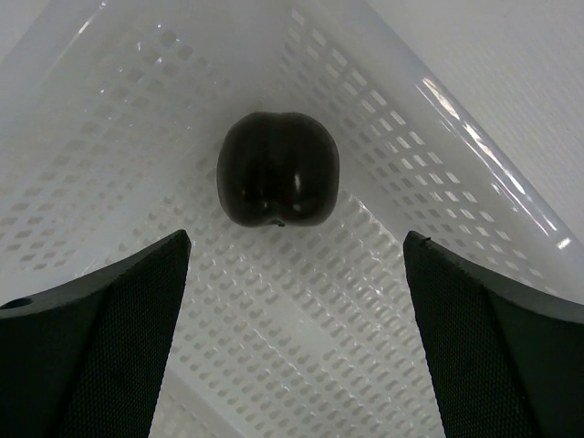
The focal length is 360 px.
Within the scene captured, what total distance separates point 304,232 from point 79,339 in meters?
0.18

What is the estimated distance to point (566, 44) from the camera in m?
0.23

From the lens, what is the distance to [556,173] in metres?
0.24

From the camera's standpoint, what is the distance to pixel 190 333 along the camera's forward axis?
25.6 centimetres

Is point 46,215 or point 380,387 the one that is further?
point 380,387

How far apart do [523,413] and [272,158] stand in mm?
132

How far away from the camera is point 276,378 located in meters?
0.27

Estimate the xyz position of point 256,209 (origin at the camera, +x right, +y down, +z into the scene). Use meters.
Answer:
(-0.020, -0.001, 0.176)

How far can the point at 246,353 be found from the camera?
10.28 inches

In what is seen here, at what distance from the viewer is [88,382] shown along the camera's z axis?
2.90 inches

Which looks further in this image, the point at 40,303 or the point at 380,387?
the point at 380,387

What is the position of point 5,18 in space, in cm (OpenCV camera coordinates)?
(-19.7, -12.7, 23.7)

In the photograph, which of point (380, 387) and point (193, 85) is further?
point (380, 387)

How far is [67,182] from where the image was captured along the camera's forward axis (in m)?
0.18

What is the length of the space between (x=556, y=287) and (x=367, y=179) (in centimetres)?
11.0

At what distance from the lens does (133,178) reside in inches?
8.44

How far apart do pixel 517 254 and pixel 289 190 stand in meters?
0.11
